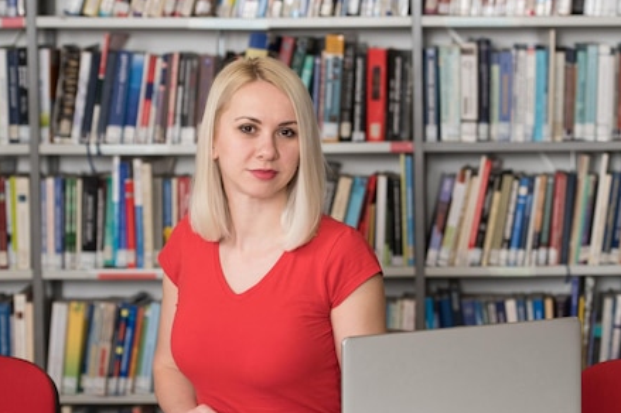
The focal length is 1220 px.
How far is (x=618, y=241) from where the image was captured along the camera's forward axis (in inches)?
138

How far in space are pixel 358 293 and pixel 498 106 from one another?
1.42m

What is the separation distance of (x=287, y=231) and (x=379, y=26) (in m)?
1.33

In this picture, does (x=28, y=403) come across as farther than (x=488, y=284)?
No

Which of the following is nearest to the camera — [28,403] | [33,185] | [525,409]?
[525,409]

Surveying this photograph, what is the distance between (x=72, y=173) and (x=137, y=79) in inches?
16.0

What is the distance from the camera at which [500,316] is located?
3546mm

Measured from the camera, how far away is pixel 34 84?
341 cm

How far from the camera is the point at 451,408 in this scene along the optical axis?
1.56 metres

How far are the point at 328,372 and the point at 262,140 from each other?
442 mm

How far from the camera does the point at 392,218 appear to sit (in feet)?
11.4

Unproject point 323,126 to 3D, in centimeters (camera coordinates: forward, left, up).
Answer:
(345, -4, 23)

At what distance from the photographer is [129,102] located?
3.47 m

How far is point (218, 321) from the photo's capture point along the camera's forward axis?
2193 millimetres

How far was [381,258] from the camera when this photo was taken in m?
3.48

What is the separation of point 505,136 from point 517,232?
0.28 meters

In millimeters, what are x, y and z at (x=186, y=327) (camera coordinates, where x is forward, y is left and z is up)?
(2230, 229, -222)

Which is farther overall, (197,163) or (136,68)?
(136,68)

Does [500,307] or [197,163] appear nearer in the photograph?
[197,163]

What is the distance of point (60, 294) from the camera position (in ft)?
12.2

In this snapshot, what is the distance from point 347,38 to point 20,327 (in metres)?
1.27

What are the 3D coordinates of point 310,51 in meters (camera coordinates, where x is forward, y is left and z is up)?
(3.48, 0.00, 0.44)

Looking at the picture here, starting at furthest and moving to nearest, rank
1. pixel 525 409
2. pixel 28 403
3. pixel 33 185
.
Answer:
pixel 33 185 > pixel 28 403 > pixel 525 409
